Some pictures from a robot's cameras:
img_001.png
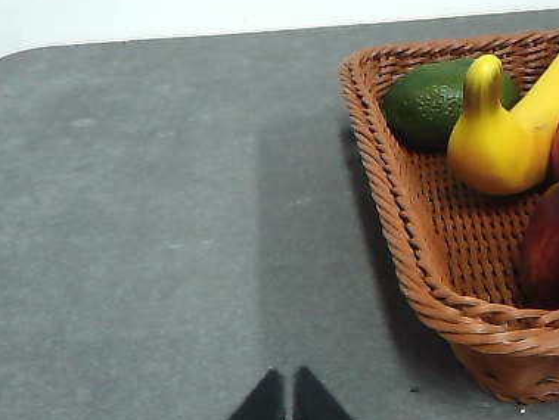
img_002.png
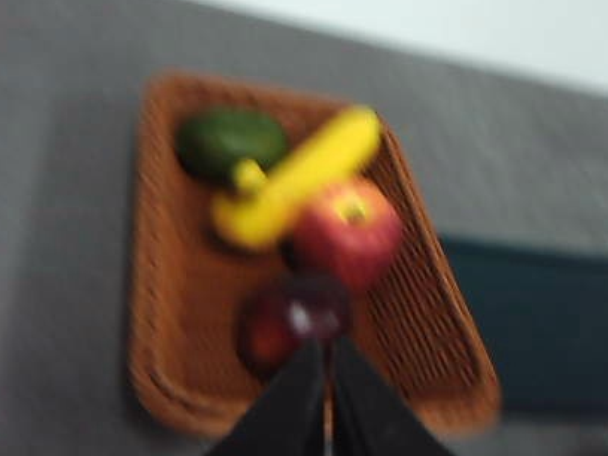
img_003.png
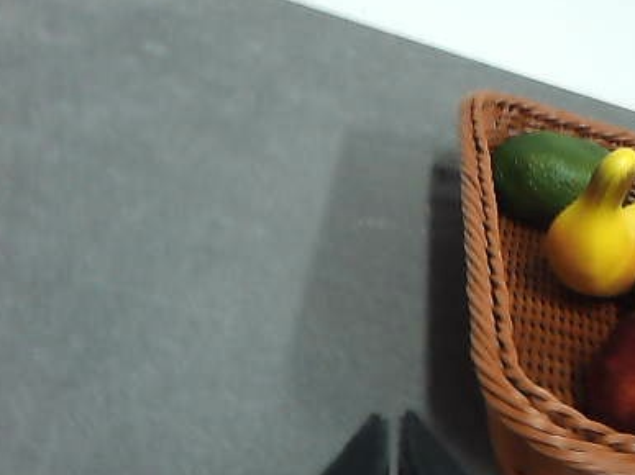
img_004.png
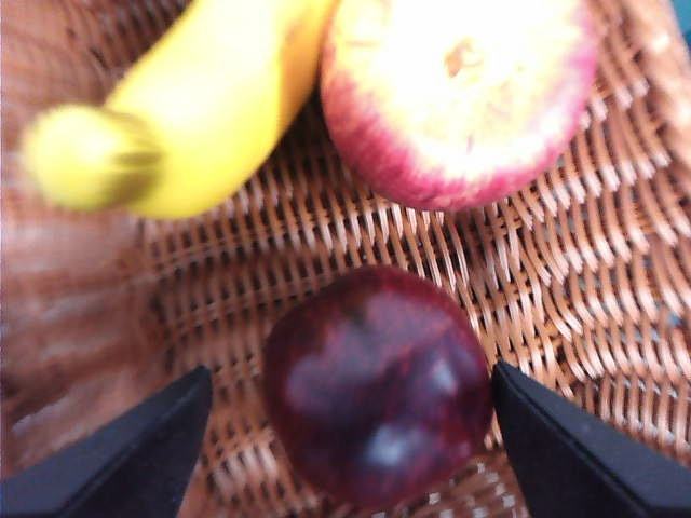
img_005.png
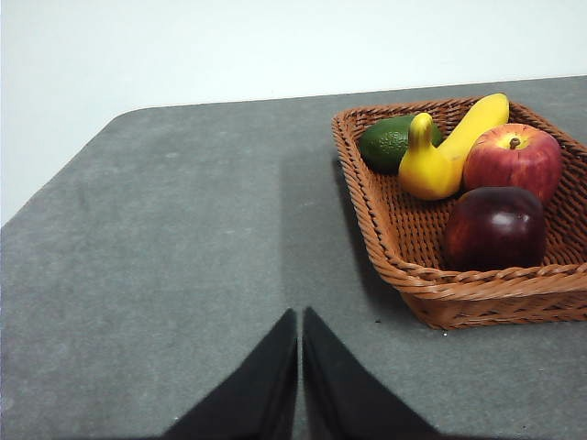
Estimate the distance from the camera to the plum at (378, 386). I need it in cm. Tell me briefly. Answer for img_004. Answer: 10.7cm or so.
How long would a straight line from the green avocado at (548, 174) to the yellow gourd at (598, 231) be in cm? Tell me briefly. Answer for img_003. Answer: roughly 8.9cm
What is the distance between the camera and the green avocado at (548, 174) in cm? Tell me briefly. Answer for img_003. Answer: About 40.3cm.
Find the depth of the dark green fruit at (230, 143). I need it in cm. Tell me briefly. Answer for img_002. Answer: It's 47.2cm away.
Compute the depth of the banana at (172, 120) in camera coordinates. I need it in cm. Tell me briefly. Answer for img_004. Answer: It's roughly 10.0cm from the lens.
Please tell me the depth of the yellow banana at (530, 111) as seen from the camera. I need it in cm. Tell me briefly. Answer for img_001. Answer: Somewhere near 35.9cm.
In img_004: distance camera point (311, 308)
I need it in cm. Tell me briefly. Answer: It's about 12.0cm away.
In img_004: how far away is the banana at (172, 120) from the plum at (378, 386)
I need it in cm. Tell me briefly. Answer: About 7.1cm apart.
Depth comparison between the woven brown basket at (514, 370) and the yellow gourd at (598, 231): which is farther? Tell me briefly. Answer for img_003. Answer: It would be the yellow gourd.
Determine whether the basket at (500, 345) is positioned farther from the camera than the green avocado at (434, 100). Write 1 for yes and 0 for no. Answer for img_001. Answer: 0
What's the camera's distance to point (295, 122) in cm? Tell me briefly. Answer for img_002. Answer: I'd estimate 53.3cm.
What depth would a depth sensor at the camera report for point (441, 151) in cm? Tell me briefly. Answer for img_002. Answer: About 66.3cm.
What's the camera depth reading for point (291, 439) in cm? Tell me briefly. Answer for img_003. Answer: 26.8cm from the camera.
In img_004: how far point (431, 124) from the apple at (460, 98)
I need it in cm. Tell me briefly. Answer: Best guess: 0.9cm.
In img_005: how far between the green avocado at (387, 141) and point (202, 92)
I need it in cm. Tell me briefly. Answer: About 40.5cm apart.
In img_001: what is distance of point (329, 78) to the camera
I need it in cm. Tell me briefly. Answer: Point (329, 78) sits about 58.5cm away.
